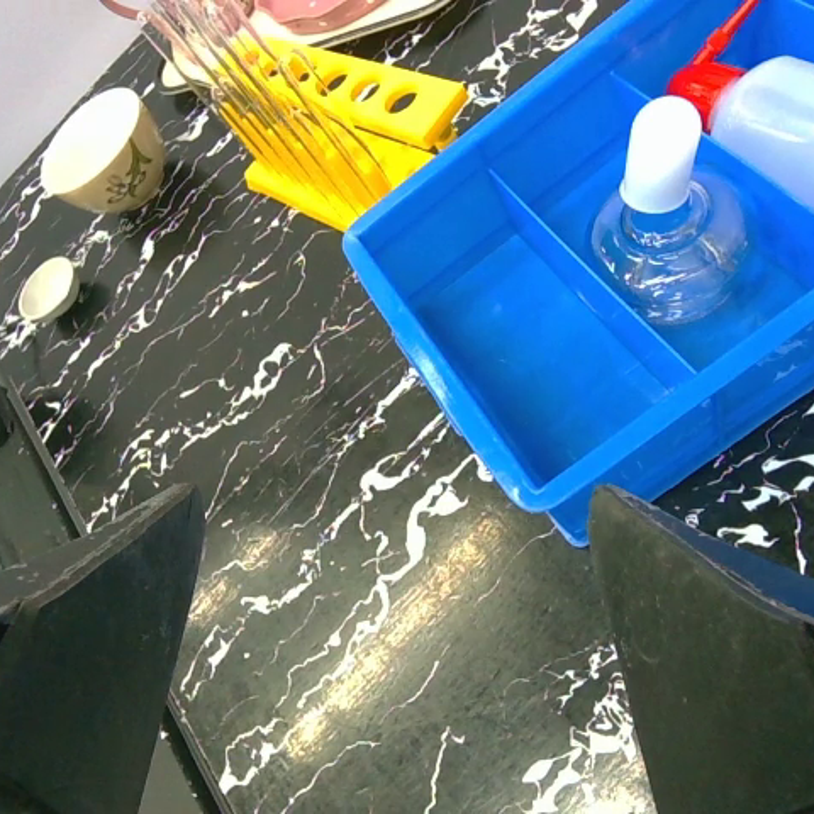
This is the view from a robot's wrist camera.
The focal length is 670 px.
Input: Before I do anything, I need to know how wide the larger white bowl is. Tell me briefly.
Output: 11.2 cm or so.
Input: Tell me the distance between the camera and the larger white bowl. Tell me briefly.
Output: Roughly 56.6 cm from the viewpoint.
